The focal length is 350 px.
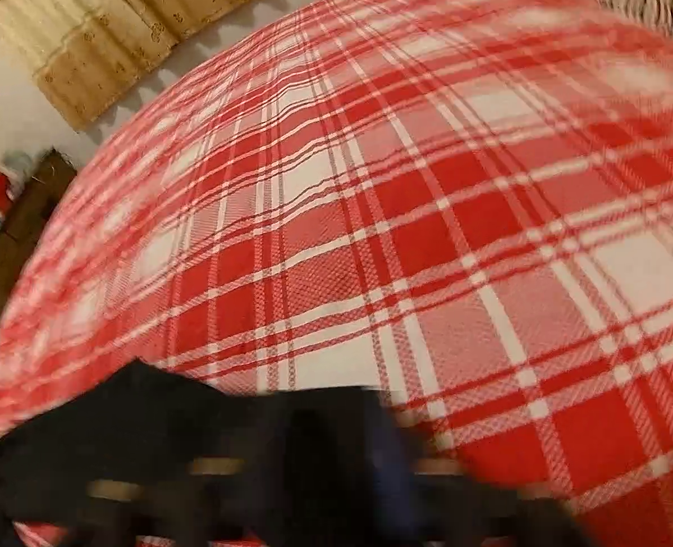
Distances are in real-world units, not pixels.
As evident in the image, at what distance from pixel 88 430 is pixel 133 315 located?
0.114 metres

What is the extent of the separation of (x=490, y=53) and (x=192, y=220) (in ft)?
1.122

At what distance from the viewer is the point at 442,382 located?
0.439 ft

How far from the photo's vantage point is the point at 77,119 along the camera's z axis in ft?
5.595

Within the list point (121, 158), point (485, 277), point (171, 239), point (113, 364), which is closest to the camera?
point (485, 277)

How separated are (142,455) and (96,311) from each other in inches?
8.64

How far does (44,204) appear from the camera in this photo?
170.7 cm

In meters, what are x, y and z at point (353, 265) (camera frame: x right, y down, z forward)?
(0.010, -0.004, 0.194)

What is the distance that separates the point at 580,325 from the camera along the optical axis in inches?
4.65

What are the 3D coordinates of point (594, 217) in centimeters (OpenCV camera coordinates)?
(13.7, -3.4, 14.3)

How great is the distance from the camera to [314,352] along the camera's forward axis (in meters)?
0.173

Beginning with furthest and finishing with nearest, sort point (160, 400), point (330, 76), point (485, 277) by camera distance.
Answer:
point (330, 76)
point (160, 400)
point (485, 277)

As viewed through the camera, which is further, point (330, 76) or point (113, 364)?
point (330, 76)

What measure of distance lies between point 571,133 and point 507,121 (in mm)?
48

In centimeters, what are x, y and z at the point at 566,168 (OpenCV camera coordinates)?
(13.9, -6.8, 16.9)

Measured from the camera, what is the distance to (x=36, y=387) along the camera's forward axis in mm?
319

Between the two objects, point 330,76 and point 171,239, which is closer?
point 171,239

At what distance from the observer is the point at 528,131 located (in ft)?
0.646

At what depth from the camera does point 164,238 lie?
0.320 metres

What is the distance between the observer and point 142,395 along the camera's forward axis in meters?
0.207

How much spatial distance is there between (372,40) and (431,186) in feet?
1.103

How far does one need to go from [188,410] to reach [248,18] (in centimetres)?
216.9

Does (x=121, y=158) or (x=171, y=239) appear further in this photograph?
(x=121, y=158)
